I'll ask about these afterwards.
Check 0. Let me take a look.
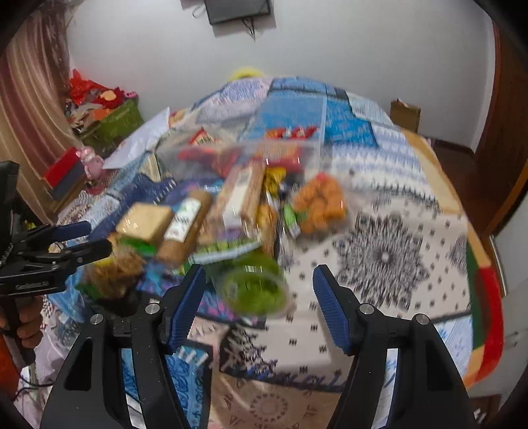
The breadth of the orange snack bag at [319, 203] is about 5 centimetres.
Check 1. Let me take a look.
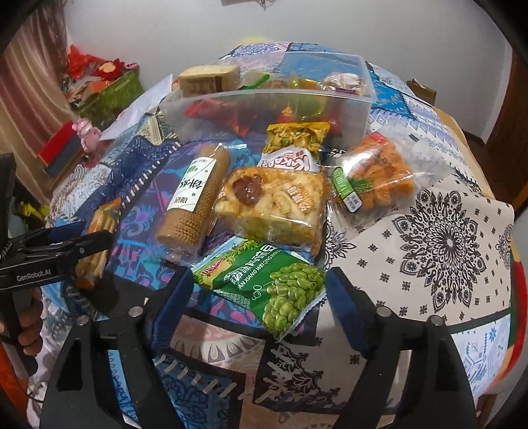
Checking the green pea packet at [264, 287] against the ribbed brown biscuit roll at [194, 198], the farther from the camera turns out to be the ribbed brown biscuit roll.
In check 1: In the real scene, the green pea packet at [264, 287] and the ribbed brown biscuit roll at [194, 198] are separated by 8 centimetres, point to point.
